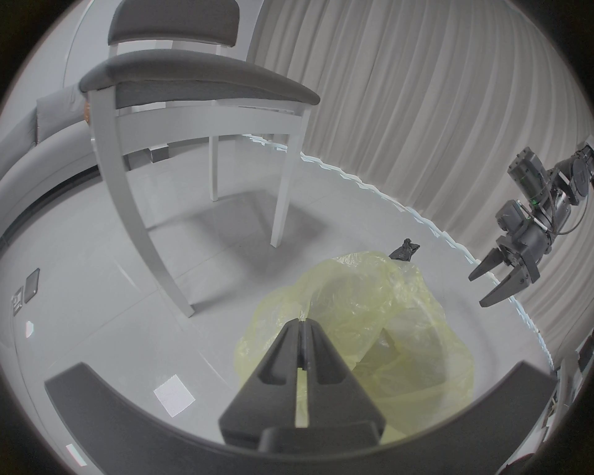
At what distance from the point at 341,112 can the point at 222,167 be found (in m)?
1.06

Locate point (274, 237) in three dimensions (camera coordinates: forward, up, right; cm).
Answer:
(51.4, 0.2, -7.3)

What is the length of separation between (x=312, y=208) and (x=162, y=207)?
68.5 centimetres

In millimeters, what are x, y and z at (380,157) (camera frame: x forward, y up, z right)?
(1115, 653, 673)

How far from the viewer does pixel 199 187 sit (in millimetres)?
704

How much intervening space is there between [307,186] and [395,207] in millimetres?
750

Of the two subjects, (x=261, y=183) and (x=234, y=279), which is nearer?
(x=234, y=279)

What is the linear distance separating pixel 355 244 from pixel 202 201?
69.2 centimetres

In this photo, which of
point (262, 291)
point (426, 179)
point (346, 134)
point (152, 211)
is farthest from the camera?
point (346, 134)

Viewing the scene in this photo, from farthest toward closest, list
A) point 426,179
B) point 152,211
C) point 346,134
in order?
point 346,134 → point 426,179 → point 152,211

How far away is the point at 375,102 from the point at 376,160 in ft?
1.59

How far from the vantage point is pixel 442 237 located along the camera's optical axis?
103.2cm

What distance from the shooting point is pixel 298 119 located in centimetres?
27.5

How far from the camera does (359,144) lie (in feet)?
3.83

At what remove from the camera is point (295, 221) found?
2.226ft

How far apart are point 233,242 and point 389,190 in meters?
1.26

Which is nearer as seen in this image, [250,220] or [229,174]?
[250,220]

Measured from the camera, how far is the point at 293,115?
28.2 centimetres

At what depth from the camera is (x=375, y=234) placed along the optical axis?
758mm

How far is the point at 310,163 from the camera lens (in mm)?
1407

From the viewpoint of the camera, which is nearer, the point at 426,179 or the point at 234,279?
the point at 234,279

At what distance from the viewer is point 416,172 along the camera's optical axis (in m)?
1.00

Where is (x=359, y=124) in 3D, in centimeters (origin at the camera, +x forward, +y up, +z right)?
(109.9, 94.2, 51.8)
